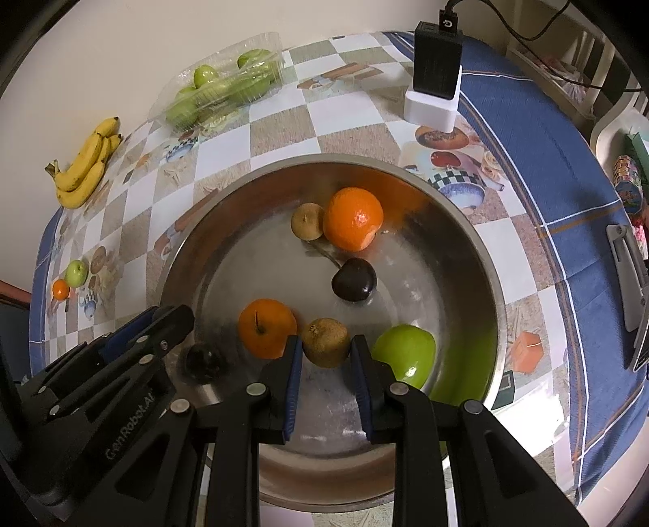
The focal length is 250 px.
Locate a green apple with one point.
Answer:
(403,355)

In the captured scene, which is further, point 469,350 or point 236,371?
point 236,371

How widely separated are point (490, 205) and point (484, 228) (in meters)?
0.023

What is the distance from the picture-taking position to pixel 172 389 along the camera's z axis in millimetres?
83

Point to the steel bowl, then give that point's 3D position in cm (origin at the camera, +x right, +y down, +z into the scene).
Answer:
(466, 270), at (8.7, -0.5, 13.3)

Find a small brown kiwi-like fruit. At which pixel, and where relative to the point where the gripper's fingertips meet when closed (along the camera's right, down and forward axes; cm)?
[325,343], offset (0.0, -0.4, -0.8)

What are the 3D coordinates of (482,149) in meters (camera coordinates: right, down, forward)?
(0.147, -0.120, 0.172)

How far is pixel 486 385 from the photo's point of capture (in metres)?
0.106

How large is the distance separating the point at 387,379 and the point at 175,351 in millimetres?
160

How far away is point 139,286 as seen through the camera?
0.692ft

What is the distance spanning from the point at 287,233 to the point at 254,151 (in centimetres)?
10.7

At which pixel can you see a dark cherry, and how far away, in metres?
(354,279), 0.147 metres

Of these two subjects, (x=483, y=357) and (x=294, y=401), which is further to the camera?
(x=483, y=357)

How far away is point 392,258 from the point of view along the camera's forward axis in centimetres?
16.5

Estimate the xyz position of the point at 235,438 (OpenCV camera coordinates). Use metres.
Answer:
(-0.023, 0.042, 0.053)

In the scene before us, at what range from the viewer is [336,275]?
0.154 metres

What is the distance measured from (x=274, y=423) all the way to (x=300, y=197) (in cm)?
15.5

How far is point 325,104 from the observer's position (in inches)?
8.61

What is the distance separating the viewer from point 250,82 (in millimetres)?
211

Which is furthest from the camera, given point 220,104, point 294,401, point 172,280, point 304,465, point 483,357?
point 220,104

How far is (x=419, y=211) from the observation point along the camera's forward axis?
15.0 cm
